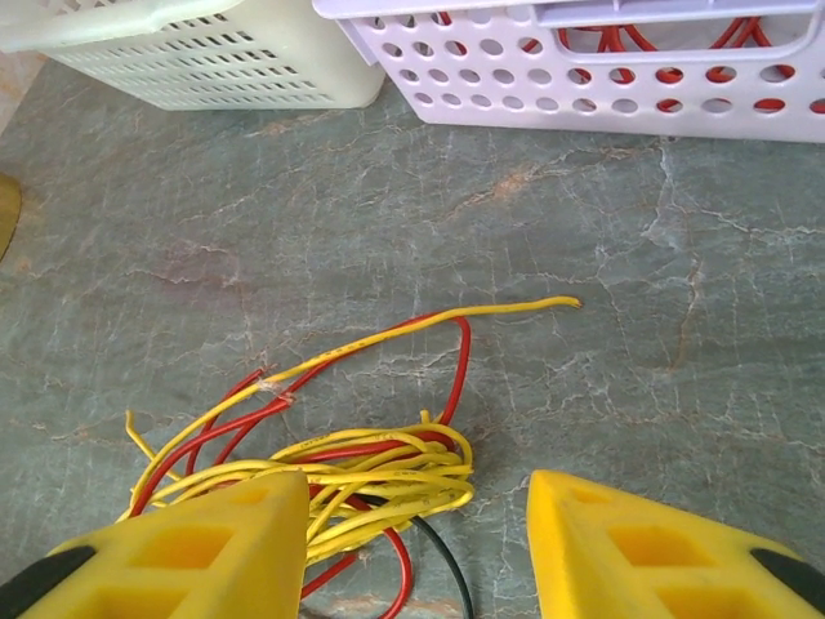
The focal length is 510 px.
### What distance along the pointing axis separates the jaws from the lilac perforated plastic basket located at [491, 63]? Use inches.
5

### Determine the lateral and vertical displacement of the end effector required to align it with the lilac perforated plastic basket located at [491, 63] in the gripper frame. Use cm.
right 3, up 7

